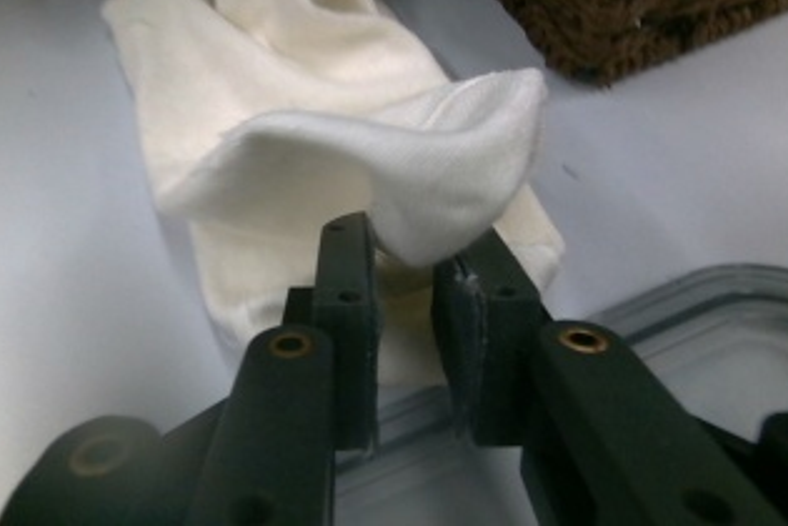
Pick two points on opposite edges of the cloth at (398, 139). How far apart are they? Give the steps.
True span ~ 7.8 cm
Edges: (159, 204), (543, 100)
Span in the image = sqrt((543 - 159)**2 + (204 - 100)**2) = 398 px
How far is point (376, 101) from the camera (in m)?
0.12
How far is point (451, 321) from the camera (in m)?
0.08
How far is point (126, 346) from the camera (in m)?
0.12
